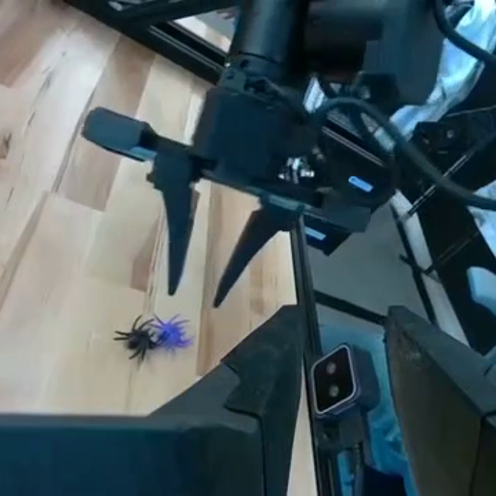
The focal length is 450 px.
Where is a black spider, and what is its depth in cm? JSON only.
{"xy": [141, 338], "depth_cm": 30.4}
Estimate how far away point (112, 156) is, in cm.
39.9
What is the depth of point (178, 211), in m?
0.281
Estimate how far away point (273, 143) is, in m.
0.265
